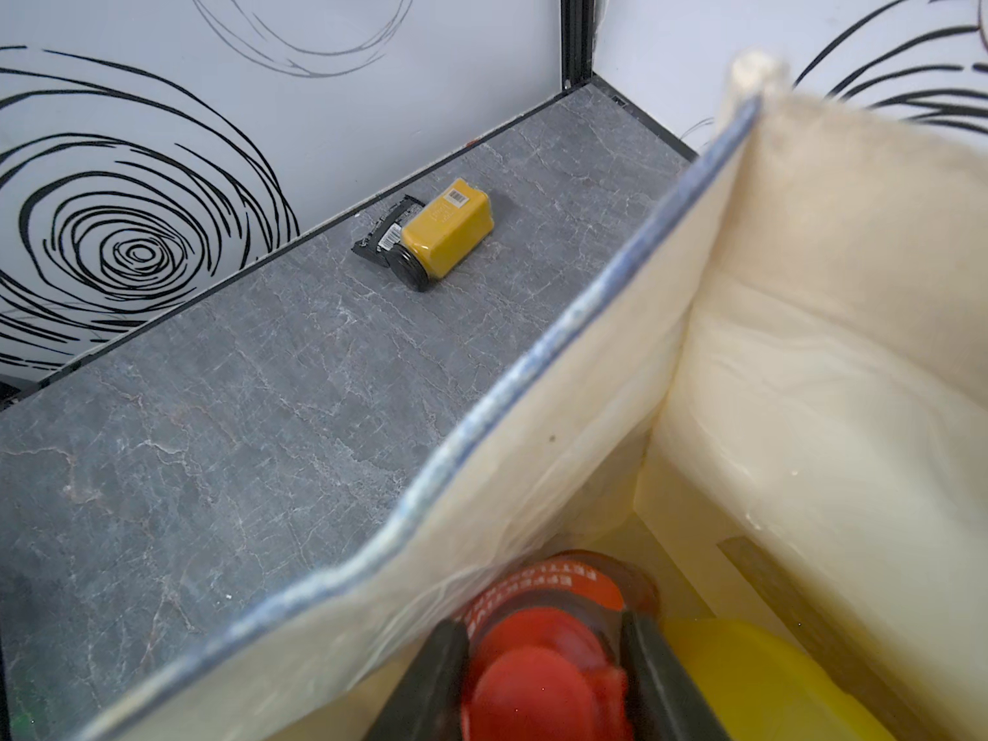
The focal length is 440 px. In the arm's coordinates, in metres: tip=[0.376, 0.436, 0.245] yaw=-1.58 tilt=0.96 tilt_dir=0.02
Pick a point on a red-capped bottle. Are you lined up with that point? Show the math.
Red-capped bottle: pixel (539, 703)
Going straight down, the gripper lands at: (544, 636)
Gap right in the image ≈ 0.000 m
Gap up in the image ≈ -0.008 m
Image right, in the arm's axes = (cos(yaw), sin(yaw)) = (cos(-1.58), sin(-1.58)) = (-0.009, -1.000)
Image up, in the arm's axes = (-sin(yaw), cos(yaw)) = (1.000, -0.009)
Move = gap right * image right + gap up * image up = 0.000 * (-0.009, -1.000) + (-0.008) * (1.000, -0.009) = (-0.008, 0.000) m
Goal = tip + move = (0.376, 0.436) + (-0.008, 0.000) = (0.368, 0.436) m
Length of the move = sqrt((-0.008)^2 + 0.000^2) = 0.008 m
Lined up (within 0.02 m)? 0.008 < 0.02, so yes
